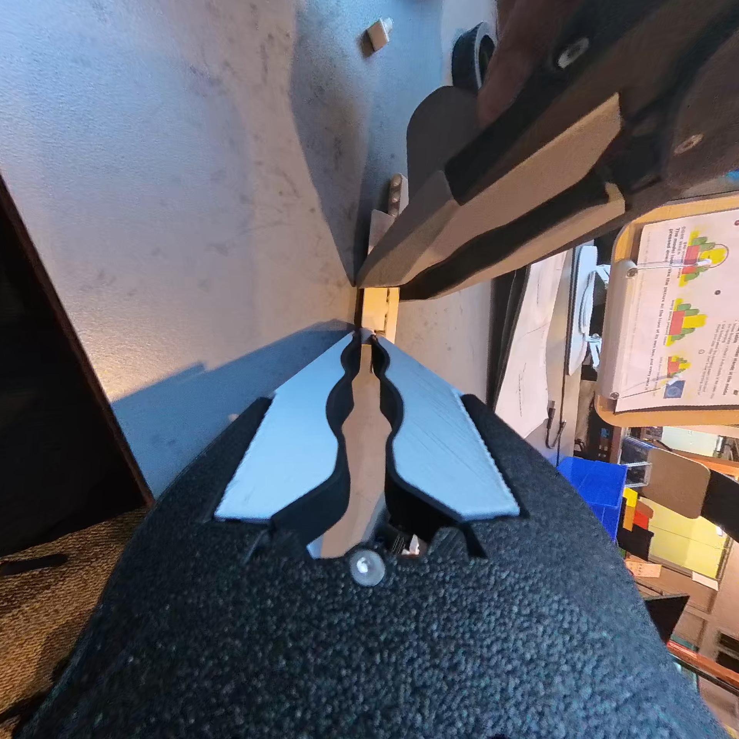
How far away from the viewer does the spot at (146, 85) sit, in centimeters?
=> About 8.5 cm.
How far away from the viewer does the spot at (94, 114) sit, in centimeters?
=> About 7.8 cm.
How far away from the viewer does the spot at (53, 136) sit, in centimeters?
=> About 7.4 cm.
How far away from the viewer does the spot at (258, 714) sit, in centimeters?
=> About 3.8 cm.
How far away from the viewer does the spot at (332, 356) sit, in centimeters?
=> About 11.6 cm.
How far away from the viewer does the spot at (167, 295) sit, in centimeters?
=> About 9.5 cm.
